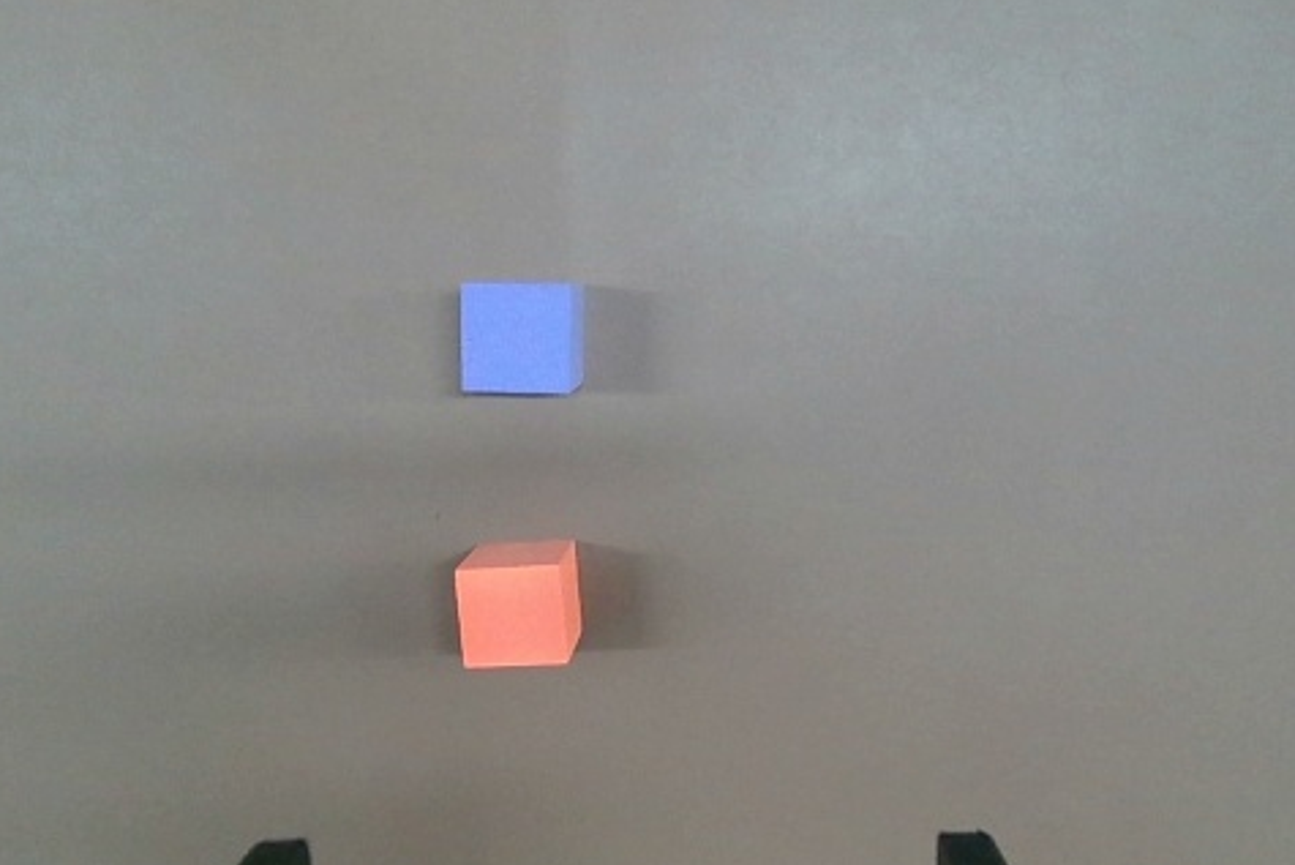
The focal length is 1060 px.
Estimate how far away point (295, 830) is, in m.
0.714
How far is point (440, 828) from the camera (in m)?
0.710
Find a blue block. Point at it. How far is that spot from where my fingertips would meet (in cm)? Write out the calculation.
Where the fingertips would meet: at (627, 852), depth ≈ 16.4 cm
Blue block: at (522, 328), depth ≈ 58.5 cm
Forward = object depth - fingertip depth = 58.5 - 16.4 = 42.1 cm
Right of the fingertips ≈ -8.6 cm
Down from the fingertips ≈ -13.7 cm
Total distance = sqrt(forward^2 + right^2 + down^2) = sqrt(42.1^2 + (-8.6)^2 + (-13.7)^2) = 45.1 cm
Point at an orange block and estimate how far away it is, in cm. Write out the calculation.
Pixel: (516, 588)
Edges: (459, 607), (579, 601)
Span in pixels = sqrt((579 - 459)^2 + (607 - 601)^2) = 120 px
Real span ≈ 7.0 cm
Depth = focal length * real span / span in pixels = 1060 * 7.0 / 120 = 61.8 cm
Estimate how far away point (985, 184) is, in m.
0.619
